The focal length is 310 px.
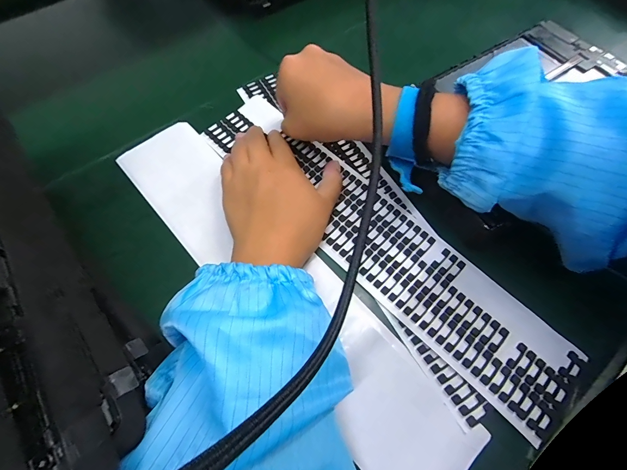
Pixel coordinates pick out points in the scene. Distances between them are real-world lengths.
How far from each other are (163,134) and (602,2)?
53.6cm

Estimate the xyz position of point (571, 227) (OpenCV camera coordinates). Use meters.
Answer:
(0.152, -0.004, 0.186)

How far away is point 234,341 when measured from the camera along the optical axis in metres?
0.152

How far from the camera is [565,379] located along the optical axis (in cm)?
20.6

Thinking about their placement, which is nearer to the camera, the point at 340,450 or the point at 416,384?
the point at 340,450

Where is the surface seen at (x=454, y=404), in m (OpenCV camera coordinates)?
(0.090, 0.108, 0.201)

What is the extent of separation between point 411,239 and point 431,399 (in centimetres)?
11.1

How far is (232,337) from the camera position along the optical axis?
153 mm

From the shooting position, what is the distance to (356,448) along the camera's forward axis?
194 millimetres

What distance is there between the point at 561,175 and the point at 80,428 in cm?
24.7

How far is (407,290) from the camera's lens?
0.231m

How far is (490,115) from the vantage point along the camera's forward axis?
18.1 centimetres

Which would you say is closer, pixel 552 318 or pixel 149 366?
pixel 149 366

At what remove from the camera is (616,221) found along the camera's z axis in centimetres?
17.3

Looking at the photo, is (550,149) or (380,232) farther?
(380,232)

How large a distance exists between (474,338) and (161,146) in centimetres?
29.9

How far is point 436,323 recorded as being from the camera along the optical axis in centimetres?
22.2

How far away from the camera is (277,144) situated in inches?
10.23

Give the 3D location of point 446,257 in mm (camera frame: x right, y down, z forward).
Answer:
(101, 17, 241)

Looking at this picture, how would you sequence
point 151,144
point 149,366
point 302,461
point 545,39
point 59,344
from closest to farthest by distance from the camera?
point 59,344 → point 302,461 → point 149,366 → point 151,144 → point 545,39

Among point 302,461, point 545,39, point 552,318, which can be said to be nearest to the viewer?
point 302,461

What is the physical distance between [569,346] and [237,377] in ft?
0.736

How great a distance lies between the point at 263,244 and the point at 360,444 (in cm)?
13.9
